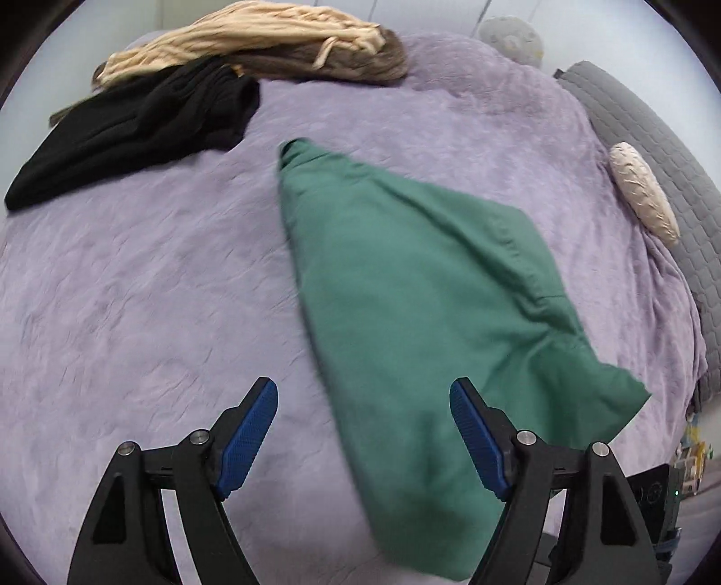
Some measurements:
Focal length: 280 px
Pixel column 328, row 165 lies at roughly 10 in from the camera.
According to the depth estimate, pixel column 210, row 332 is 8 in from the camera.
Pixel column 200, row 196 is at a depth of 9 in.
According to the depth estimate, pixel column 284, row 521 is 6 in from the camera.
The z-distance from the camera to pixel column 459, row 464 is 6 in.
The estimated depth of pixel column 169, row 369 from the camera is 7 in.
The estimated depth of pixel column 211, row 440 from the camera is 3 in.
